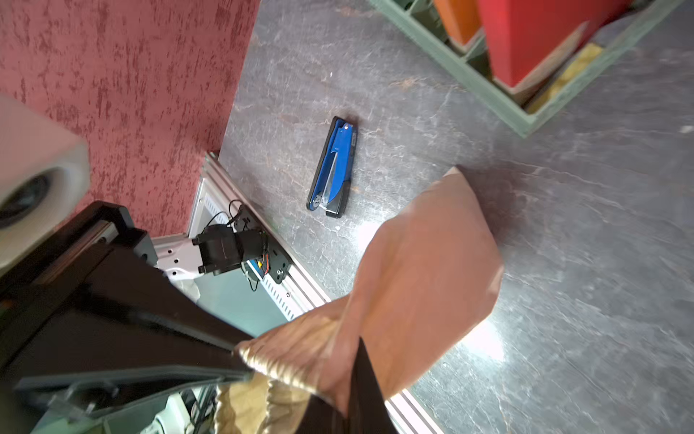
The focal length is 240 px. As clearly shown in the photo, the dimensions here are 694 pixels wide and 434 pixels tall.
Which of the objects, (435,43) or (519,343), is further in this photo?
(519,343)

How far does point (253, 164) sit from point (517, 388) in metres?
0.590

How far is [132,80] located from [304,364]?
64.8 centimetres

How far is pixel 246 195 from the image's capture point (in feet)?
1.948

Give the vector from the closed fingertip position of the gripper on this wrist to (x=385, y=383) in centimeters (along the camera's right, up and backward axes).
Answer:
(1.8, -1.8, -1.0)

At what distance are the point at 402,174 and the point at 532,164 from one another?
154 mm

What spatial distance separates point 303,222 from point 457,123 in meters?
0.314

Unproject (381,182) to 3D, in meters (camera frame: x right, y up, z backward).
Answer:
(0.061, 0.044, -0.387)

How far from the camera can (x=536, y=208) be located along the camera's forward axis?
0.916 feet

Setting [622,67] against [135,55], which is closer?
[622,67]

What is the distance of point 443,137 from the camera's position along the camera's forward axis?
1.079ft

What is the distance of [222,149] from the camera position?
2.086 feet

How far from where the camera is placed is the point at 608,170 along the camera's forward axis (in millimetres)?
244

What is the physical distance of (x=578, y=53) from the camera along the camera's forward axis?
0.220m

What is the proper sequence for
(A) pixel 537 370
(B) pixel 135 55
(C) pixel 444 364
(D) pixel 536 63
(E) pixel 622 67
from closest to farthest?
(D) pixel 536 63, (E) pixel 622 67, (A) pixel 537 370, (C) pixel 444 364, (B) pixel 135 55

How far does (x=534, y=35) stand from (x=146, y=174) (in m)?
0.763

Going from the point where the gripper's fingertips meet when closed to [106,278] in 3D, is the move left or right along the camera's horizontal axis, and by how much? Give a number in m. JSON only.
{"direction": "left", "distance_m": 0.109}

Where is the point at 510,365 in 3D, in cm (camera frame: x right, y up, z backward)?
(21.3, -18.2, -30.8)

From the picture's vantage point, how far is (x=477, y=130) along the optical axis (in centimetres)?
30.5

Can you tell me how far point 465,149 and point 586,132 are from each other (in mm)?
114

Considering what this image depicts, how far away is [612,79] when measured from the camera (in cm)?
23.7

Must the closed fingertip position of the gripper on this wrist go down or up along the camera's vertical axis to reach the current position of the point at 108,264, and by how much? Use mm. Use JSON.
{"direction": "up", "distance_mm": 28}

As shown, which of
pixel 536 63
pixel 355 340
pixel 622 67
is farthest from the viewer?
pixel 622 67

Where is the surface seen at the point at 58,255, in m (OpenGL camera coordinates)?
(-0.127, -0.018, -0.109)

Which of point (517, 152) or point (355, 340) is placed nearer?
point (355, 340)

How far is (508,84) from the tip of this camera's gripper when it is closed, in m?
0.226

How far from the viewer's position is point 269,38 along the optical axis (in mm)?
502
